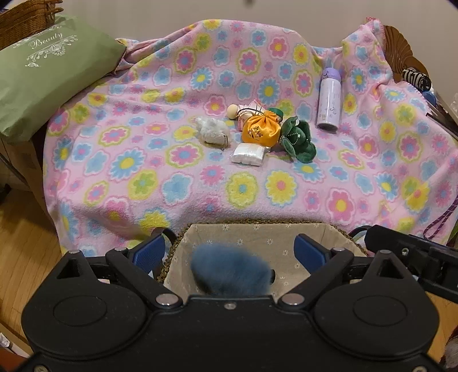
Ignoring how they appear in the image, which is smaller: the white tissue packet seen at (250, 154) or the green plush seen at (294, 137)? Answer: white tissue packet
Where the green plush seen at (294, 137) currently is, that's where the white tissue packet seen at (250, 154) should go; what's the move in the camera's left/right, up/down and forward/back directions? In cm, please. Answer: right by 8.7, then up by 3.8, then forward by 2.9
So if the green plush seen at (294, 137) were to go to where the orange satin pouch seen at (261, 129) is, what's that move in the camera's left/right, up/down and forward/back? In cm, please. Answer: left by 6.2, then up by 1.7, then forward by 1.6
